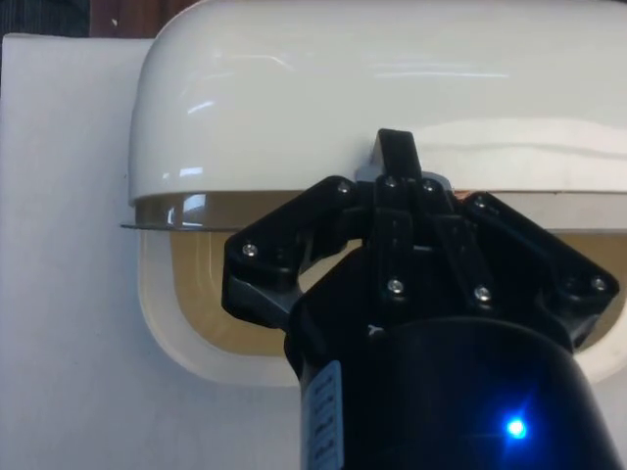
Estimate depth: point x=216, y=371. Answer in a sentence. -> Point x=216, y=371 sits about 396 millimetres away.
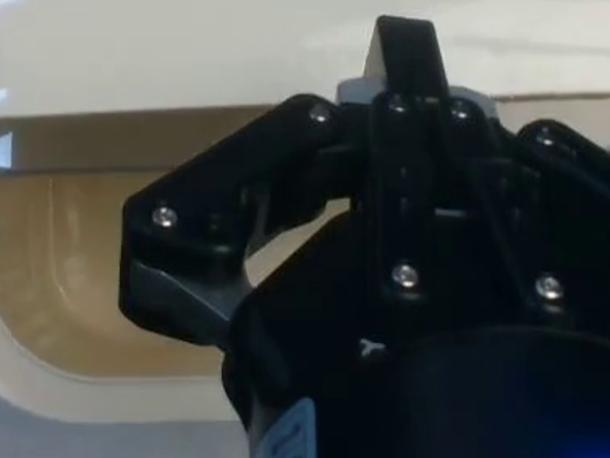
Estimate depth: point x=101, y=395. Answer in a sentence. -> Point x=101, y=395 sits about 437 millimetres away.
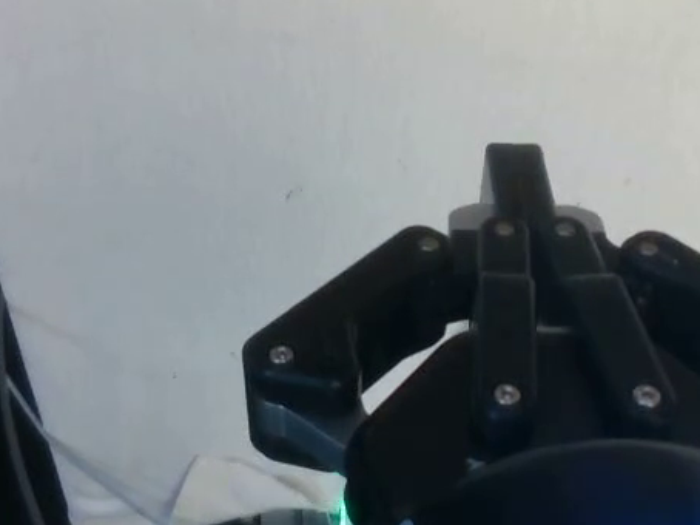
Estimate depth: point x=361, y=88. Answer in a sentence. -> Point x=361, y=88 sits about 606 millimetres away.
